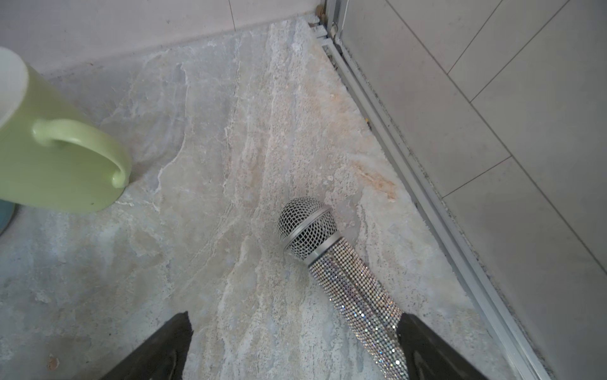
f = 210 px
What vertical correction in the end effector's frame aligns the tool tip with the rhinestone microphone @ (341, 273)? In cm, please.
down: 2.4
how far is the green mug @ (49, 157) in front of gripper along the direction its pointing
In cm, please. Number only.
7.6
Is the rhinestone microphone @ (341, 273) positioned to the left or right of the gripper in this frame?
right
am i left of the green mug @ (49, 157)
No
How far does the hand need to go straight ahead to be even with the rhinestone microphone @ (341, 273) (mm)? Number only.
53
